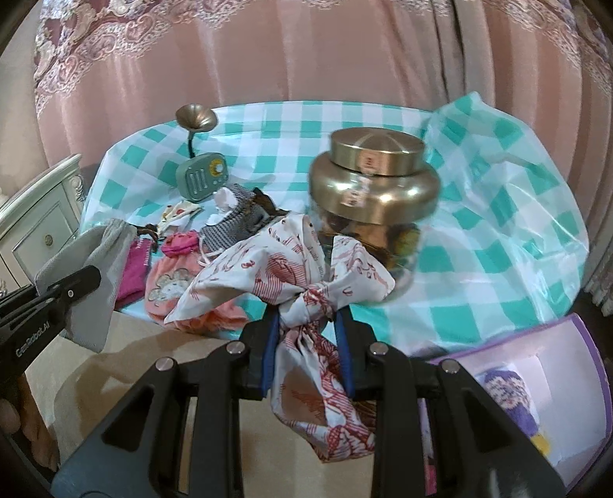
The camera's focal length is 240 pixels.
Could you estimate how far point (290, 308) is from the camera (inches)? About 4.1 in.
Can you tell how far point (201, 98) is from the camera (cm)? About 59.4 cm.
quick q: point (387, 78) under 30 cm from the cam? Nope.
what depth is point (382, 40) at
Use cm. About 43.1 cm.
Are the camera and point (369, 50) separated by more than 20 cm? Yep.
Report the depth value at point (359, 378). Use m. About 0.068 m.
